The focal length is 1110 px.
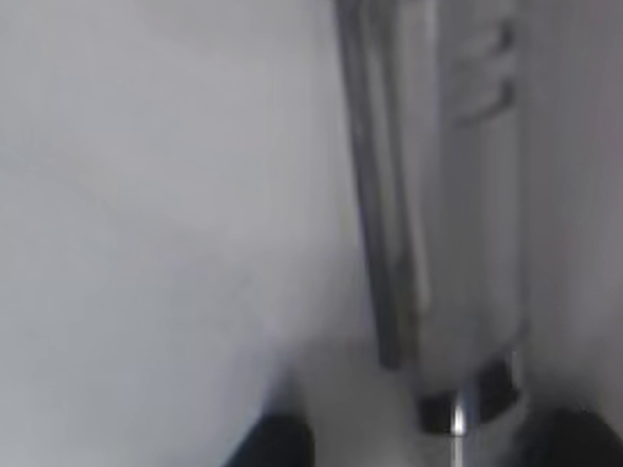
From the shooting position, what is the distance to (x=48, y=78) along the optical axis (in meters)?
0.098

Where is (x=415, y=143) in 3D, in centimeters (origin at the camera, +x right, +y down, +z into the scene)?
(0.9, -0.7, 9.1)

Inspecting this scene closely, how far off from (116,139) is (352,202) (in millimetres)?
22

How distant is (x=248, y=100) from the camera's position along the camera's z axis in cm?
9.7

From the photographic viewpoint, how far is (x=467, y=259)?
9.5 cm

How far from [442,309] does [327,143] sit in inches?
0.71

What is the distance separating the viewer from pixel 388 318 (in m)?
0.103

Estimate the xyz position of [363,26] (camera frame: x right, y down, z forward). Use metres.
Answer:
(0.004, -0.017, 0.089)

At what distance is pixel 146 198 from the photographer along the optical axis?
103mm

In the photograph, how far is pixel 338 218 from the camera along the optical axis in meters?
0.102

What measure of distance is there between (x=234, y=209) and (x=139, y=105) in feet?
0.042

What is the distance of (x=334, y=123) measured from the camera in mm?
98

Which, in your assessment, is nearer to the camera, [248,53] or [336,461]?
[248,53]

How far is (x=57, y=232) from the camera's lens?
0.106m

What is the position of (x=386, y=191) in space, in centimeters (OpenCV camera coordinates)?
(0.6, -0.4, 9.5)

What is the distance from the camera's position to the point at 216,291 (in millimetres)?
108

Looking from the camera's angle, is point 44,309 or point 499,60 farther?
point 44,309

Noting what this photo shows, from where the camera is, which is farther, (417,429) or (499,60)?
(417,429)

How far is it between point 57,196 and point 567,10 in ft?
0.159
